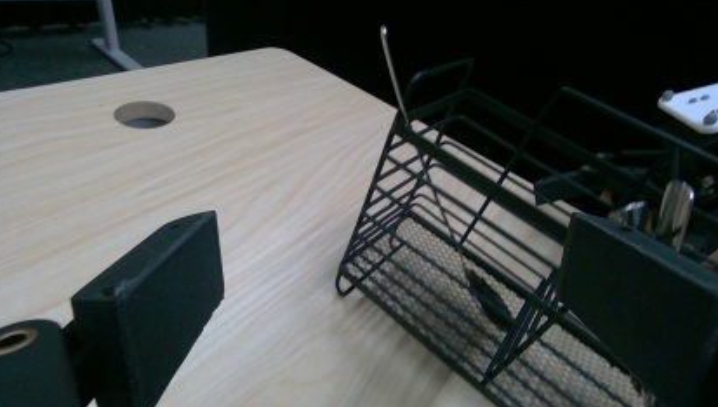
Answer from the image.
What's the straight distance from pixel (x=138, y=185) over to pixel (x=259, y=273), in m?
0.119

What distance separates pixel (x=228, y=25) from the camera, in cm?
141.8

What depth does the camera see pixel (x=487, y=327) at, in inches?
10.1

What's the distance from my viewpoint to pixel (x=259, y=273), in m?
0.243

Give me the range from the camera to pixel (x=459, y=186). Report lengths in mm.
378

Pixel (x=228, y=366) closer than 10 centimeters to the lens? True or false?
False

